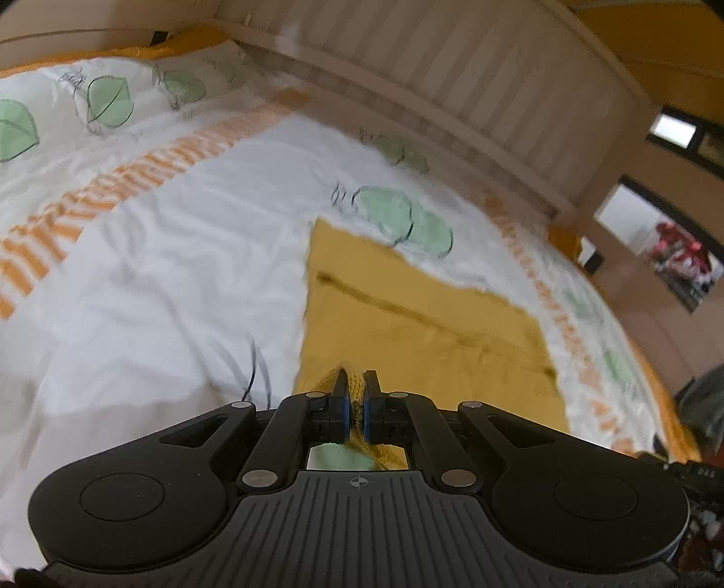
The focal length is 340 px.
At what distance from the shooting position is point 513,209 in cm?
126.6

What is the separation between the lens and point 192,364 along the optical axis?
0.696ft

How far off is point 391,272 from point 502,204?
3.201 ft

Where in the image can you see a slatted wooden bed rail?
(452,91)

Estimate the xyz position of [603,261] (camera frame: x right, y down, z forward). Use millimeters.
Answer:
(1054, -174, 1150)

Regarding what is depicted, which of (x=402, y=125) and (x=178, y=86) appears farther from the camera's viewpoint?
(x=402, y=125)

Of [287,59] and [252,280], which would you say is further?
[287,59]

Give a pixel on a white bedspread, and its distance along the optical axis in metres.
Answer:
[158,271], 0.275 metres

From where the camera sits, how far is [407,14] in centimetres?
96.1

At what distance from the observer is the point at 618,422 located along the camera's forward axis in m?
0.48

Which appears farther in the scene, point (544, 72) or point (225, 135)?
point (544, 72)

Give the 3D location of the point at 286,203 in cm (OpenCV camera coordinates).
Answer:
(-11.1, -15.3, 50.2)

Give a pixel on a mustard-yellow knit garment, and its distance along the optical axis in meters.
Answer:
(407,325), 0.402 meters

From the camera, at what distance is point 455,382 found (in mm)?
358

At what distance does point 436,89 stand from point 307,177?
921mm

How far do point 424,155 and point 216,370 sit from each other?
119.5 cm

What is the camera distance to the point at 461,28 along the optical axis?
38.46 inches

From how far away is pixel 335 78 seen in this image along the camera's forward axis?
113.4 cm

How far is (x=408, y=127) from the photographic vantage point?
1.25 m

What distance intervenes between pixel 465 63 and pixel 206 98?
1030 mm
